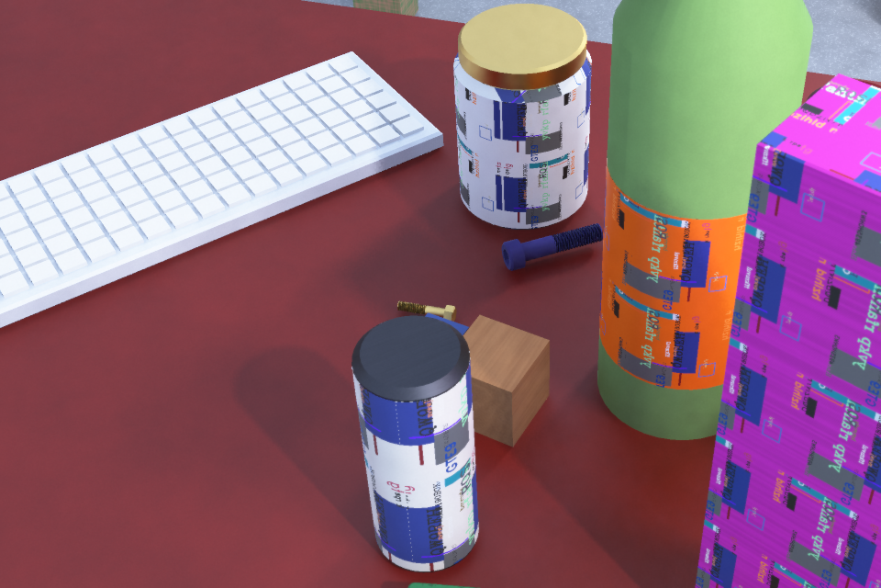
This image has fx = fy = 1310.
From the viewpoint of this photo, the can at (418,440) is 58.2 cm away.
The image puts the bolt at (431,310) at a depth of 78.5 cm.
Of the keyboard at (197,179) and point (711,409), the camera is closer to point (711,409).
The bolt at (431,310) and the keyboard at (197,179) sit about 20.2 cm from each other.
